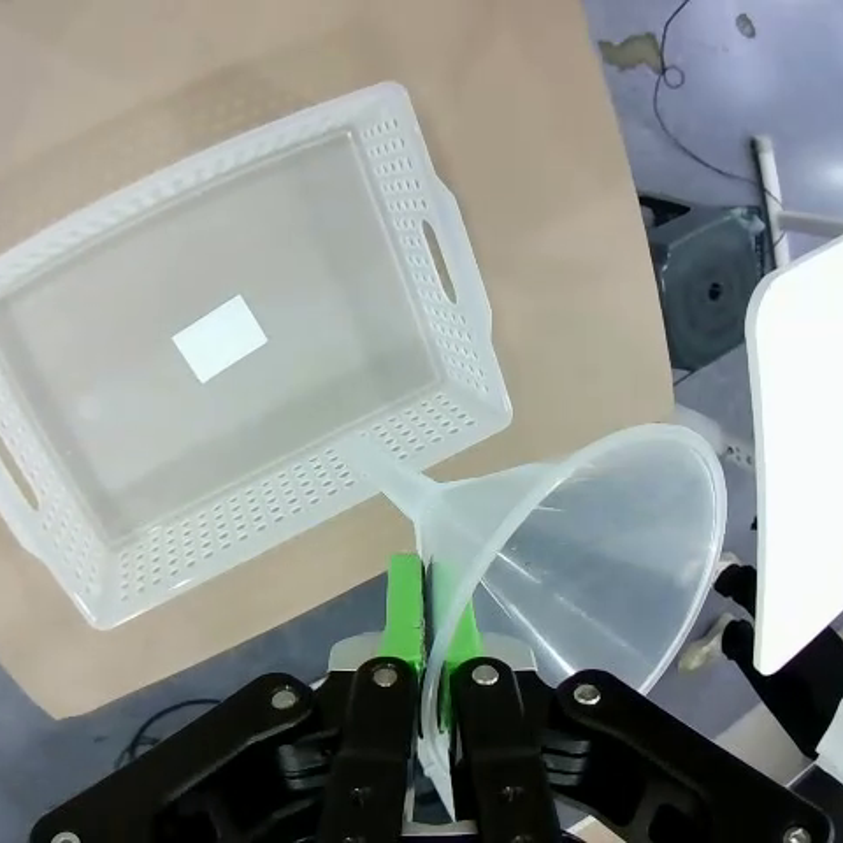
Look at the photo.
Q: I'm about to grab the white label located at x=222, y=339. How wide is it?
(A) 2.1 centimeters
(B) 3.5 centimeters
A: B
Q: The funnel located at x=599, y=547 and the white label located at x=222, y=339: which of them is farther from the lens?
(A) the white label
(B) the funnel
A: A
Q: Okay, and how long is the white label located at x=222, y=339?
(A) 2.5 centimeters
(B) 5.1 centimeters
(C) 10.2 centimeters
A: B
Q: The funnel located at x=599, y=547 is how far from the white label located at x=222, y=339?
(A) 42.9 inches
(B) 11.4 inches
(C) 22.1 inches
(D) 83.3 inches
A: B
